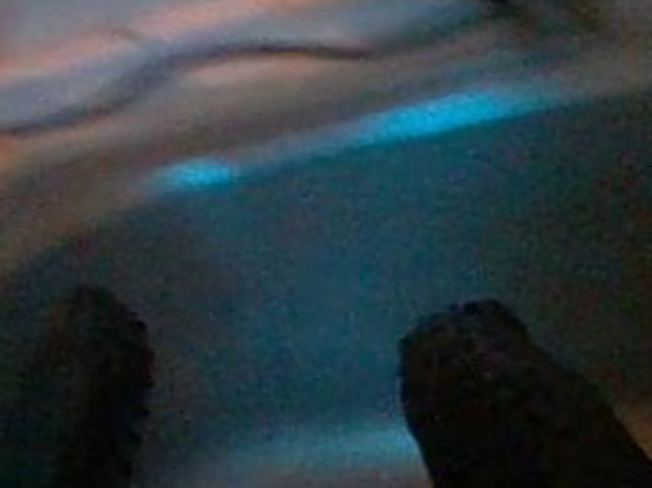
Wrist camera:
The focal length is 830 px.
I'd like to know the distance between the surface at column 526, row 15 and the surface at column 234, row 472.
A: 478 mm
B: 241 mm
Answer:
B
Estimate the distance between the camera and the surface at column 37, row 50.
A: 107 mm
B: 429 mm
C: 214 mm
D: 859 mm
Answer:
B
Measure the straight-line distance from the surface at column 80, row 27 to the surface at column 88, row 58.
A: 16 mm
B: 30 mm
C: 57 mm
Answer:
A
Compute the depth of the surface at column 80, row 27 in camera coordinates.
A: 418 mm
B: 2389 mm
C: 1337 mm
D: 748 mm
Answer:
A
